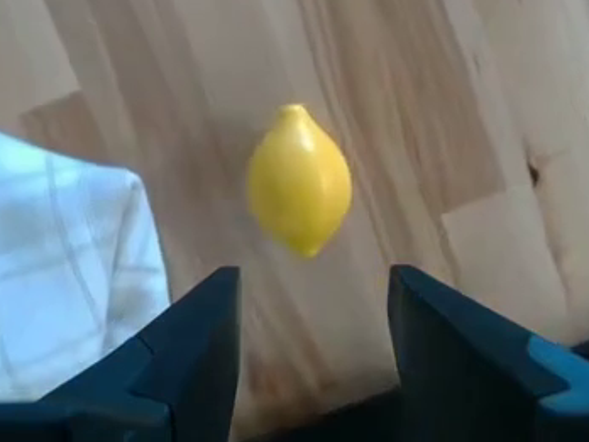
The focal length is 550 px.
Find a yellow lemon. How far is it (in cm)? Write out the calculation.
Position in the image: (298, 170)
Edge pixels: (270, 232), (329, 135)
Size in the image = sqrt((329 - 270)**2 + (232 - 135)**2) = 114 px
Physical size ~ 4.6 cm
Distance from the camera = focal length * physical size / size in the image = 550 * 4.6 / 114 = 22.2 cm
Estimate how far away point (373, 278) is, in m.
0.271
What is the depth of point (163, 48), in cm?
24.6
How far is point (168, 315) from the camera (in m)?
0.082
